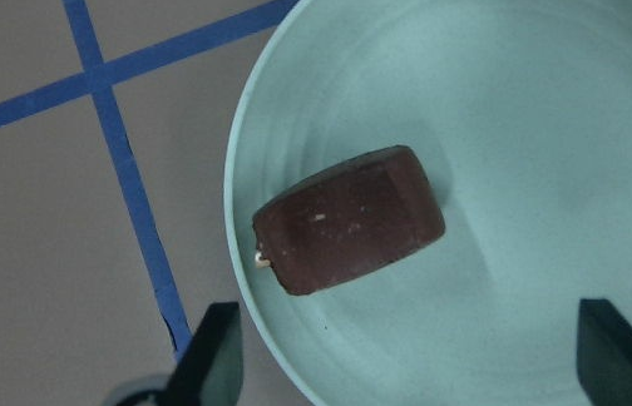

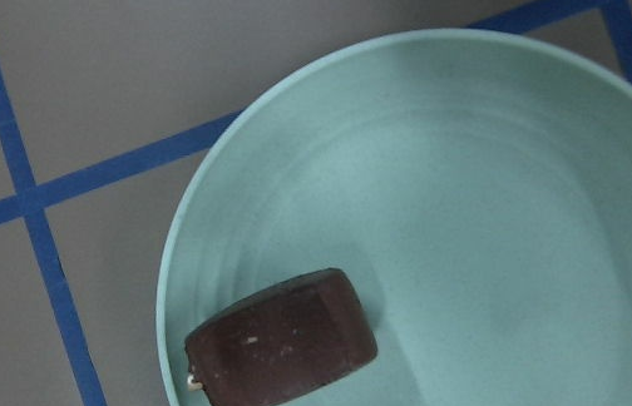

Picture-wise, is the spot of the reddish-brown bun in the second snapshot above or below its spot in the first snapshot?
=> Below.
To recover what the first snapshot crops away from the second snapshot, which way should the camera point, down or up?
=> Up.
